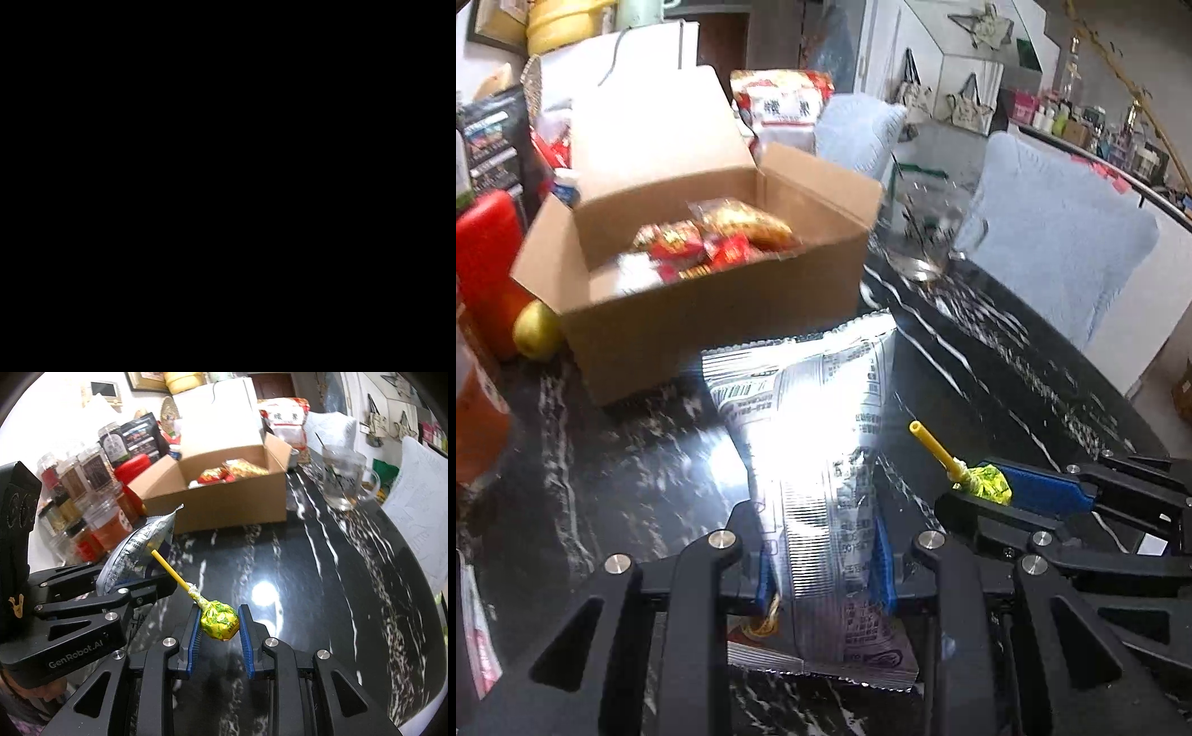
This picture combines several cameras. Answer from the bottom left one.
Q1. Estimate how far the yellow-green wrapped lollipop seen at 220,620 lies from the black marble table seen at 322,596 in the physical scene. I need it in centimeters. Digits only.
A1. 13

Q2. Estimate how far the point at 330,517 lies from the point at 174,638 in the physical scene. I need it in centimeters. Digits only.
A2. 30

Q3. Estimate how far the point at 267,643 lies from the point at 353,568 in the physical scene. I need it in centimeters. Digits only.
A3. 18

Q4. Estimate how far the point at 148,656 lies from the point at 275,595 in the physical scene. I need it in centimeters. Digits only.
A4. 15

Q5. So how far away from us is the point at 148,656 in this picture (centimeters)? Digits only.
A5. 6

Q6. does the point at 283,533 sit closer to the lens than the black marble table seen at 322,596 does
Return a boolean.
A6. false

